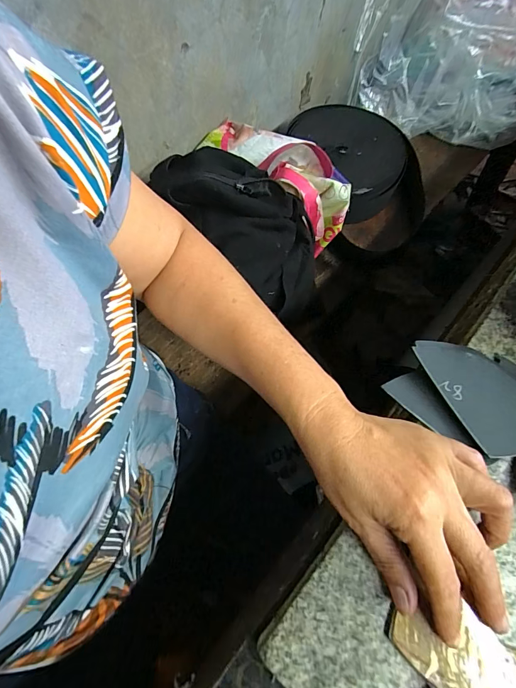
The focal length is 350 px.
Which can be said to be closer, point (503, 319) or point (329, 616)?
point (329, 616)

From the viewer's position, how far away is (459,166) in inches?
25.12

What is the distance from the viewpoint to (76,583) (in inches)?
12.14

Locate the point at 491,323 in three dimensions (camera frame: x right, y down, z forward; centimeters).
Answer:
(19.5, -1.9, 29.4)

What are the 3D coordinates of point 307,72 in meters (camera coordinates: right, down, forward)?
(0.095, -0.520, 0.621)

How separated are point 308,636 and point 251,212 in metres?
0.419

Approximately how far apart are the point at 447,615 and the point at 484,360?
16.8cm

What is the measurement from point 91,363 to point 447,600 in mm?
242

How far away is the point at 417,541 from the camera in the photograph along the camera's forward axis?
210 millimetres

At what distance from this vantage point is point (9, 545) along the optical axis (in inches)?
7.79

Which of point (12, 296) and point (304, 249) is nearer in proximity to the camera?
point (12, 296)

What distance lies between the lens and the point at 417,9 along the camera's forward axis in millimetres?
555

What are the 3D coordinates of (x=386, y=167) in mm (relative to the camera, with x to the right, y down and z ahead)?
(223, -308, 581)

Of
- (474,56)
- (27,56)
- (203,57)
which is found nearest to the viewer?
(27,56)

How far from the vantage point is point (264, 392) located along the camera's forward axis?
0.884ft

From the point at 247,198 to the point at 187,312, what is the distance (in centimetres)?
23.0

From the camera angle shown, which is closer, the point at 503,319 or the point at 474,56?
the point at 503,319

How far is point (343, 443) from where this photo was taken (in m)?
0.234

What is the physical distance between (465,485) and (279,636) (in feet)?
0.484

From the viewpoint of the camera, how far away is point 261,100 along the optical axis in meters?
0.592

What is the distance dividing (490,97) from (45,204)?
2.665ft

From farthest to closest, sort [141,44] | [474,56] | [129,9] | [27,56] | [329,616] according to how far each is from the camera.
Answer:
1. [474,56]
2. [141,44]
3. [129,9]
4. [329,616]
5. [27,56]

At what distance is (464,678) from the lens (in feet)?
0.731
